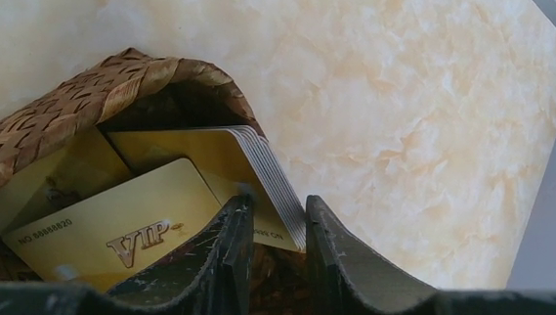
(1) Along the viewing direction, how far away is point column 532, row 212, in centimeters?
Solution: 47.5 centimetres
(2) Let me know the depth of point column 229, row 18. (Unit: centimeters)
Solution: 20.9 centimetres
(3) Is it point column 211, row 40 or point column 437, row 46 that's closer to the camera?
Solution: Point column 211, row 40
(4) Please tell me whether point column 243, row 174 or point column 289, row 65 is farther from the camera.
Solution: Point column 289, row 65
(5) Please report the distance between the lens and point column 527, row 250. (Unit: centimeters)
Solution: 46.7 centimetres
